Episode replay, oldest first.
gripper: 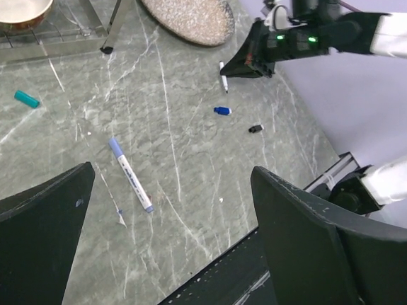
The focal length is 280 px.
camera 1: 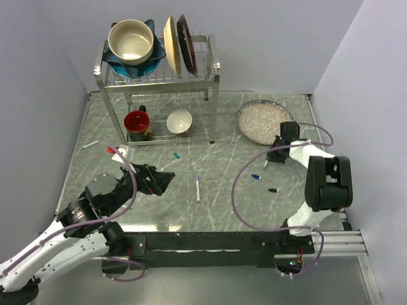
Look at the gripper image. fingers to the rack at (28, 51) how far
35.8 centimeters
